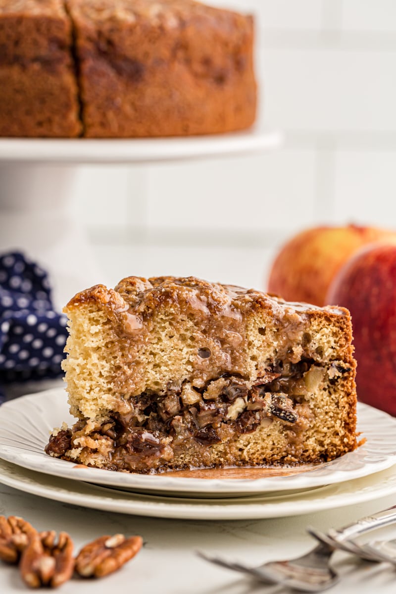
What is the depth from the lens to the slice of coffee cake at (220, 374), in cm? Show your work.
Opposite edges: (64, 374), (356, 374)
Actual size across the line of sight ≈ 10.4 cm
Size in pixels = 356 − 64 = 292 px
Focal length ≈ 2080 px
Depth = focal length × actual size ÷ size in pixels = 2080 × 10.4 ÷ 292 = 74.1 cm
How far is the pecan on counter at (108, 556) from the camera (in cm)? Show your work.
Opposite edges: (75, 572), (140, 537)
Actual size across the line of sight ≈ 2.5 cm
Size in pixels = √((140 − 75)² + (572 − 537)²) = 74 px
Depth = focal length × actual size ÷ size in pixels = 2080 × 2.5 ÷ 74 = 70.3 cm
